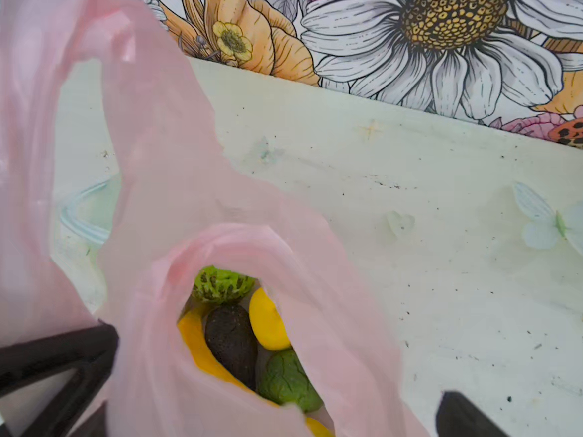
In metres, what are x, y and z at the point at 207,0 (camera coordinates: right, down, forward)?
(-0.113, -0.273, 0.447)

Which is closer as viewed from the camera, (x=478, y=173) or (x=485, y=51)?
(x=485, y=51)

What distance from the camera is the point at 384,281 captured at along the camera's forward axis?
1.265 ft

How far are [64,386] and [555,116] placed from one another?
56.0 cm

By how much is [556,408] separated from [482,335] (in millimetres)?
85

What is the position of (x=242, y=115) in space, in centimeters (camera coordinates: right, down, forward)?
(-7.2, -14.1, 48.8)

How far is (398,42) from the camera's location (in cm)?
41.5

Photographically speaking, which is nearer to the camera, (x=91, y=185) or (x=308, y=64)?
(x=91, y=185)

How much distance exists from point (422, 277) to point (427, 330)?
5.5 centimetres

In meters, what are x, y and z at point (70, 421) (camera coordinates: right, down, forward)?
(-0.074, 0.064, 0.110)

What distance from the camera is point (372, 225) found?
1.357ft

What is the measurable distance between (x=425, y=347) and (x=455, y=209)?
0.539ft

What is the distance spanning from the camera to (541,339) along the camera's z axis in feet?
1.170

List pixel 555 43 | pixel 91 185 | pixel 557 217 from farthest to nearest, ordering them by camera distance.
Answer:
pixel 91 185, pixel 557 217, pixel 555 43

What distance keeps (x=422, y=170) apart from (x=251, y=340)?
0.292 meters

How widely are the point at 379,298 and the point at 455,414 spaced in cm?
30.3

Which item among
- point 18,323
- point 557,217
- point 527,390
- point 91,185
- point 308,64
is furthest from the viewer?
point 308,64

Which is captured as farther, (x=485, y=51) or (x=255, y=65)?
(x=255, y=65)

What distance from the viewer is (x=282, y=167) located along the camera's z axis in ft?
1.478

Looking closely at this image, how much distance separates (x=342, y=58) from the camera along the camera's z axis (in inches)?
18.08

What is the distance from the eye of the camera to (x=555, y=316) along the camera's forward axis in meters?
0.366

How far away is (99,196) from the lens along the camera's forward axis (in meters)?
0.442

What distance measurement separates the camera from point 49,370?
0.332 feet
